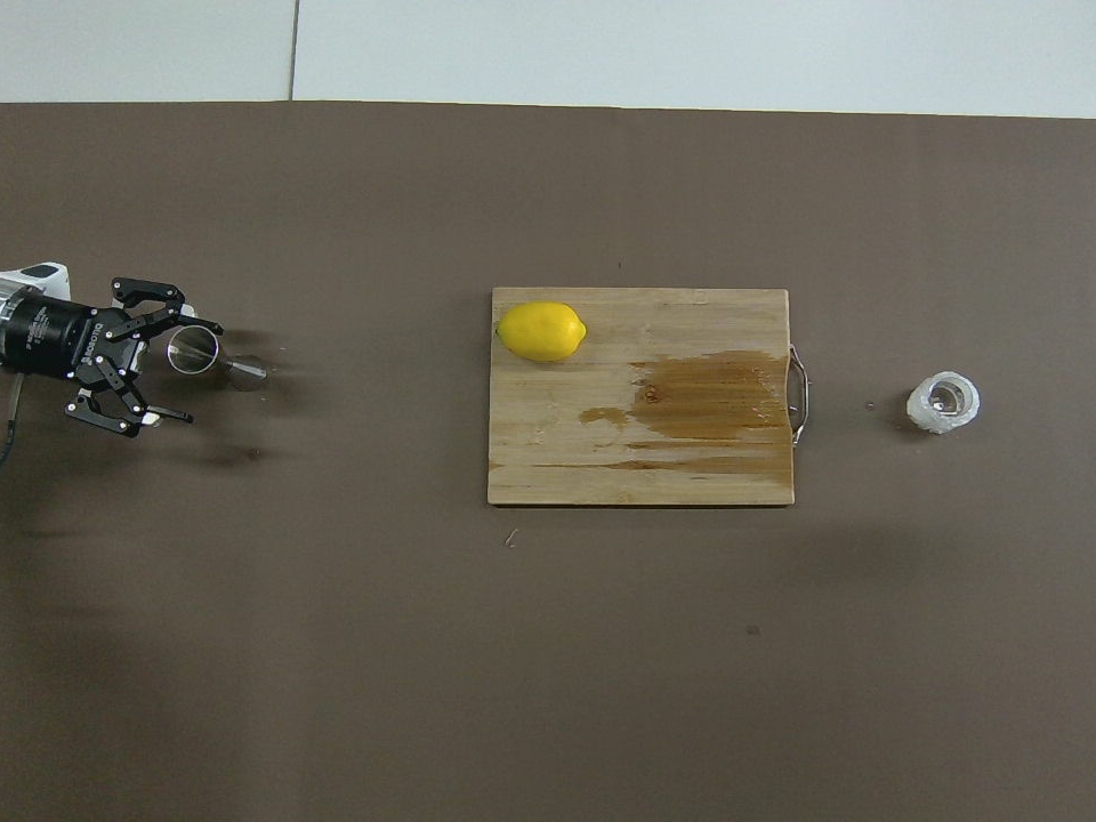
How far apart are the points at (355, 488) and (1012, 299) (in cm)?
77.2
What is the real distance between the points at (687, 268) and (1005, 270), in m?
0.367
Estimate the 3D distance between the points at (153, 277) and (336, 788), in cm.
60.1
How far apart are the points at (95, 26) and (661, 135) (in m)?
0.695
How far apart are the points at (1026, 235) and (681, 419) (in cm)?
46.6
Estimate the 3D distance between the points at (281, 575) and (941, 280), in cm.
80.9
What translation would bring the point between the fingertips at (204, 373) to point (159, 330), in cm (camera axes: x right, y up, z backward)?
-4.6, 4.3, -0.1
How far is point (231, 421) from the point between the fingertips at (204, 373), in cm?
9.6
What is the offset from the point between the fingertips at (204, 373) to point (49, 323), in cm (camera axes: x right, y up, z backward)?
-11.7, 4.4, 5.3
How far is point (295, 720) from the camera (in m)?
0.826
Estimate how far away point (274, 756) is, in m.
0.819
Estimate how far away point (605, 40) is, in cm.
95.0
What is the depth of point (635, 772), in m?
0.826
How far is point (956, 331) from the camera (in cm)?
89.5
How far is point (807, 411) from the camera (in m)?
0.885
